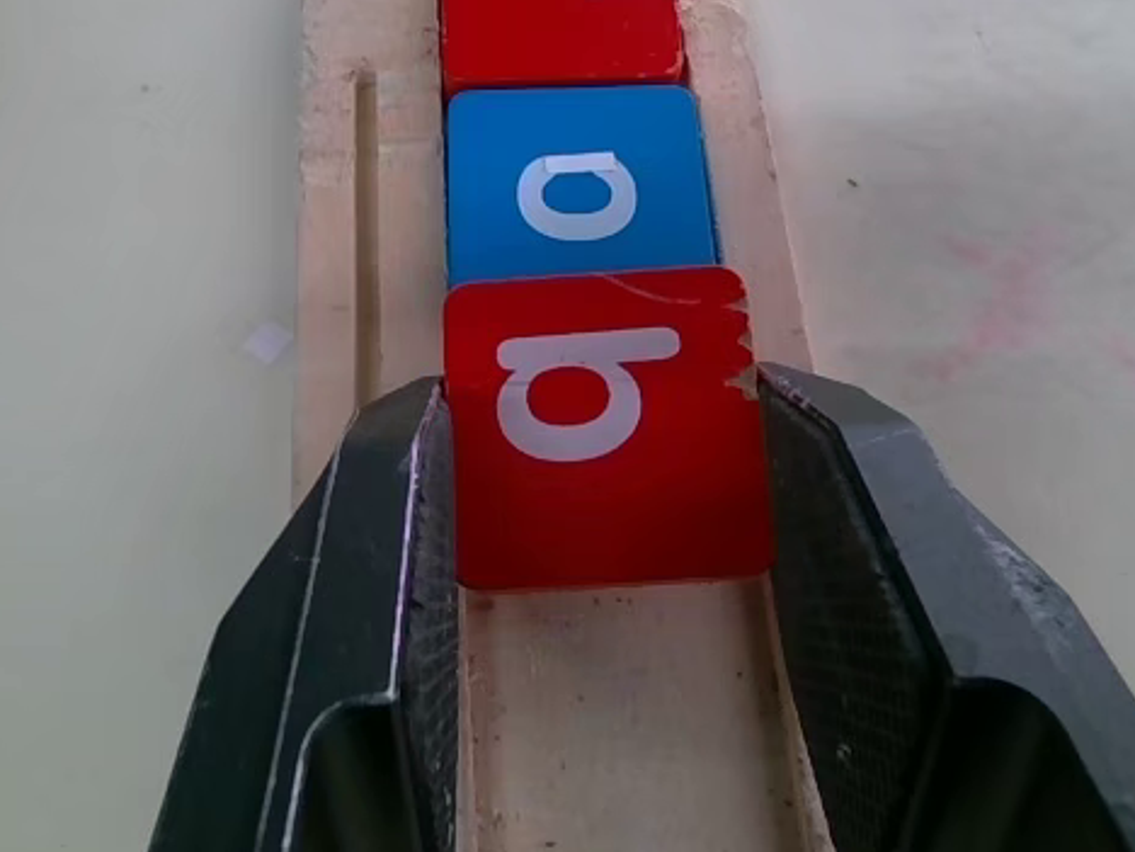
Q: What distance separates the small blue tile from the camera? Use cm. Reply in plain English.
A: Depth: 11.5cm.
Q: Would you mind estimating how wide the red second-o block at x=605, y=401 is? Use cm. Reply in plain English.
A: That'd be about 3.0cm.
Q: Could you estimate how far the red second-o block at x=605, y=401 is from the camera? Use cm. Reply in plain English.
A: 9.5cm from the camera.
